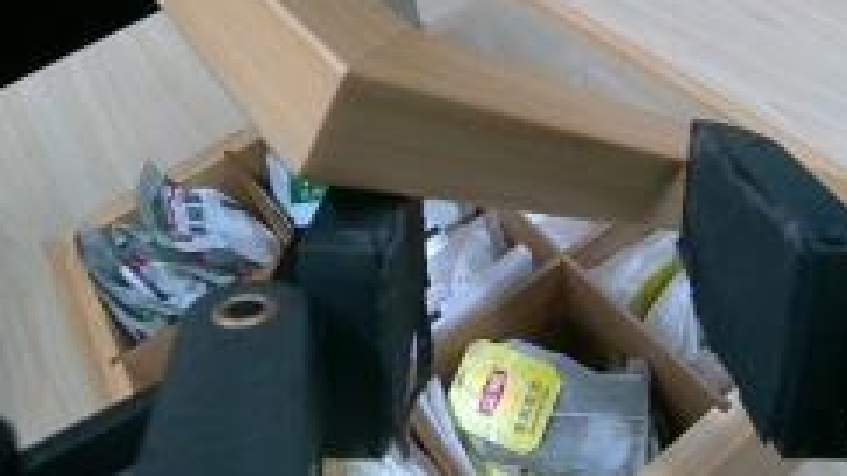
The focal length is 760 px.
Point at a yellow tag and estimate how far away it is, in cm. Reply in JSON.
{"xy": [509, 383], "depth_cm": 23.8}
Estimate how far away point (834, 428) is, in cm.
7.4
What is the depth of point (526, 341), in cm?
26.2
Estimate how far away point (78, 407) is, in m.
0.332
